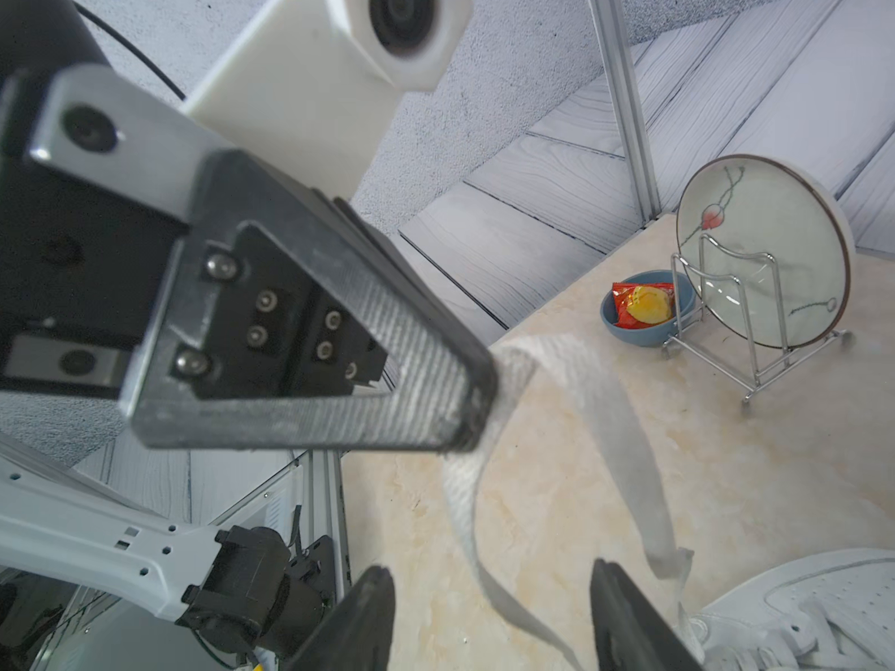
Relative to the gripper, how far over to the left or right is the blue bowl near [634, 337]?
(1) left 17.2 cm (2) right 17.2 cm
2
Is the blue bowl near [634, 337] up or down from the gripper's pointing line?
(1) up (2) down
2
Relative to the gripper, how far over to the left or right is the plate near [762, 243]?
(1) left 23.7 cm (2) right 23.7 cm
2
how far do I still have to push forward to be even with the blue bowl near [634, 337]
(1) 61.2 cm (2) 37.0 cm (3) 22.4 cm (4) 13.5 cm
2
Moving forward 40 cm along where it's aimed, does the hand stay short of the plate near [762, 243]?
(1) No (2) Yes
1
